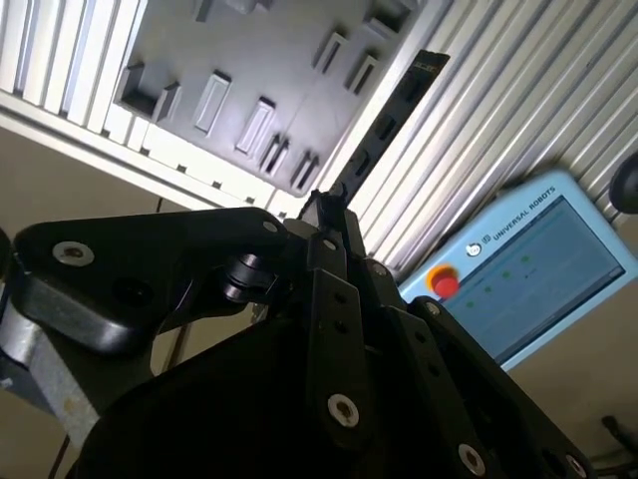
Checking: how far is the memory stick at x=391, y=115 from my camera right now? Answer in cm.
15.1
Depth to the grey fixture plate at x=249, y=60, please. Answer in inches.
14.2
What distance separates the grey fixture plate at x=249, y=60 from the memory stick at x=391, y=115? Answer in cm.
25.6
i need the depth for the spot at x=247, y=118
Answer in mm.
383
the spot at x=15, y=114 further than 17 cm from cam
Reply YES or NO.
YES.
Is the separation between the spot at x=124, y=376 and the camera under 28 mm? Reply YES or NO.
NO.
